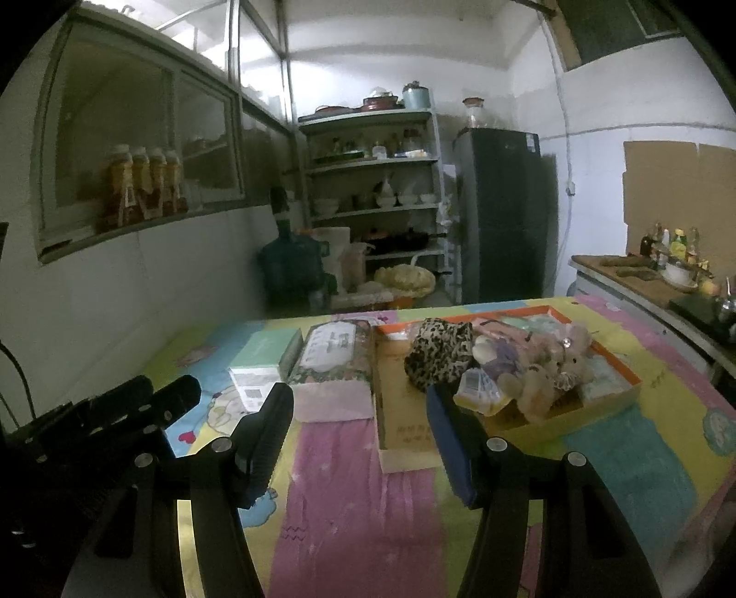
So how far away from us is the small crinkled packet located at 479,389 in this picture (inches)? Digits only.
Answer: 9.9
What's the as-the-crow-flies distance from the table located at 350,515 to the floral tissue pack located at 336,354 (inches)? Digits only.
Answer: 6.4
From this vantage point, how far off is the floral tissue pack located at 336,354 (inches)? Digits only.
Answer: 11.6
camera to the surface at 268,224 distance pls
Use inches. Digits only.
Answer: 48.1
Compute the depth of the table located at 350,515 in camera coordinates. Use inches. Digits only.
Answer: 7.0
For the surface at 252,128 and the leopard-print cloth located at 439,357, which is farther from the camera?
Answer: surface at 252,128
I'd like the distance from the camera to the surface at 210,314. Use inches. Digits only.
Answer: 28.6
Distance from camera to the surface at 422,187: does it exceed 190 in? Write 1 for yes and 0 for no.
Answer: 0
